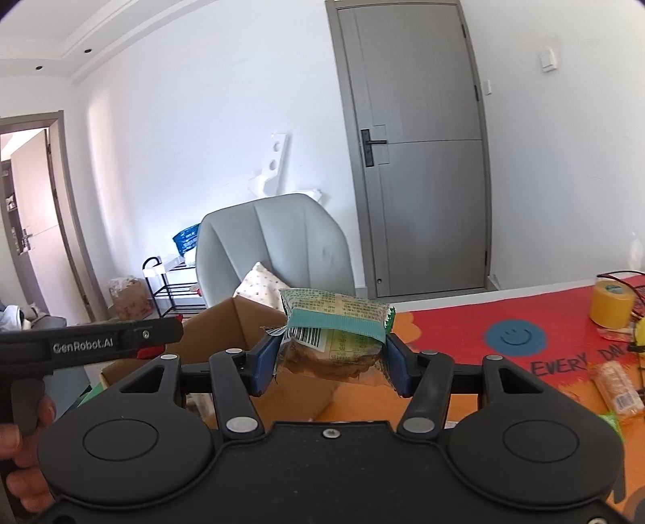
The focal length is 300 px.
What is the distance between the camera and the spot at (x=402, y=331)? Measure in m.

about 0.431 m

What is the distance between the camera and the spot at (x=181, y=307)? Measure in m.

about 2.260 m

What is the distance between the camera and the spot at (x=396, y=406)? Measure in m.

about 0.297 m

